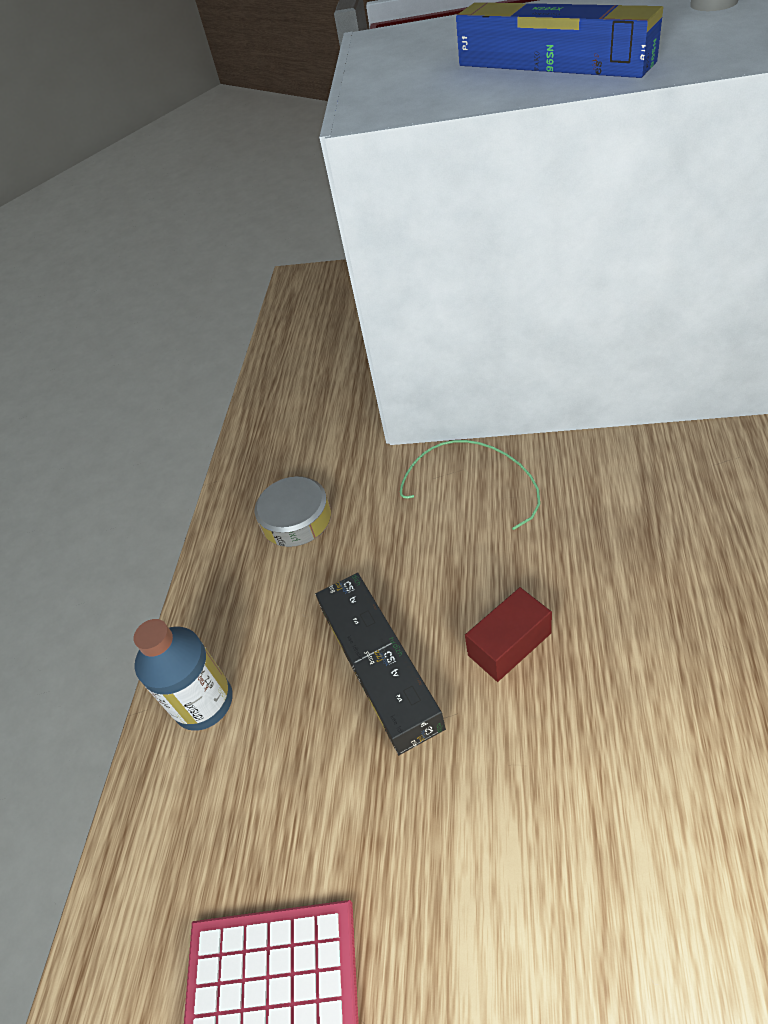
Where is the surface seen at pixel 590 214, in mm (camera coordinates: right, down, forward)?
(193, -278, 678)

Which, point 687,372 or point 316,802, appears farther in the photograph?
point 687,372

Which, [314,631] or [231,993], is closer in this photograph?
[231,993]

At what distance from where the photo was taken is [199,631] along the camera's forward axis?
30.78 inches

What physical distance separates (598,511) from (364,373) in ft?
1.297

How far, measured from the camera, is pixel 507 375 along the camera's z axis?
0.827 m

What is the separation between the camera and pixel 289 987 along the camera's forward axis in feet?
1.773

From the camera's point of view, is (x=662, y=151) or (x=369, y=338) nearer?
(x=662, y=151)

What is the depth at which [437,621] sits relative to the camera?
0.743m

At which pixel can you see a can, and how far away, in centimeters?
[293,511], 82.5 centimeters

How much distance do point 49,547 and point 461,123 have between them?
69.24 inches

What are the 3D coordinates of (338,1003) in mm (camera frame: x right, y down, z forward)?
(-33, 358, 529)

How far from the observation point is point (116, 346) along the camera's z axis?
2606mm

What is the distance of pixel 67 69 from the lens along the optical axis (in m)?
3.557

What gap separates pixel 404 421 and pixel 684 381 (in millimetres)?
324

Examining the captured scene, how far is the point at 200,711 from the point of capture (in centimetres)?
68.3

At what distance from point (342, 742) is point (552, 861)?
0.208 metres

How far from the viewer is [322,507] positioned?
826 mm
